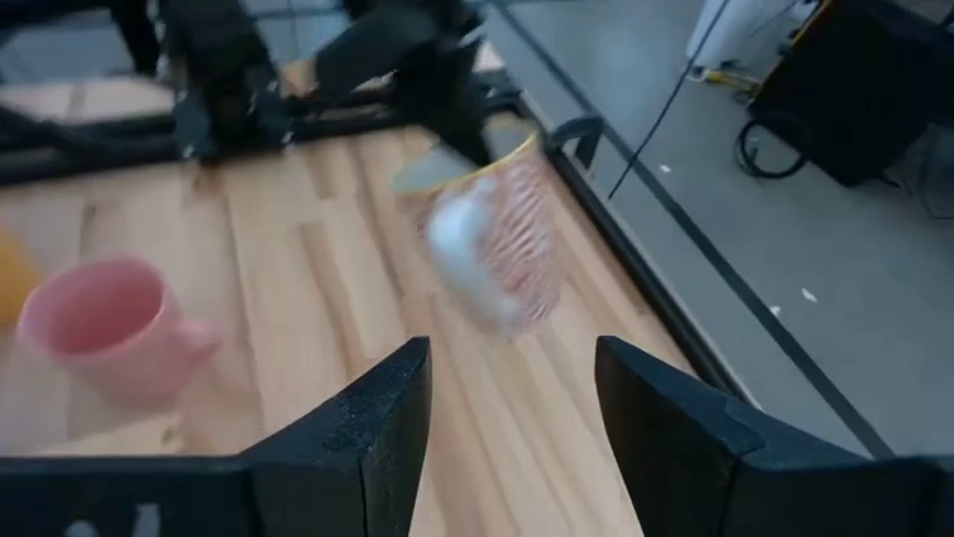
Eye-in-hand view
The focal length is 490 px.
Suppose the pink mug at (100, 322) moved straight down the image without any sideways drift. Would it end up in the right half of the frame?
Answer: No.
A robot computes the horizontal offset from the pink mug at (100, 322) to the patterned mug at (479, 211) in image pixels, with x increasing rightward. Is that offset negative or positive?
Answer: Positive.
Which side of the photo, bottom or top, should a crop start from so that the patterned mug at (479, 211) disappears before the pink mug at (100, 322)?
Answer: Top.
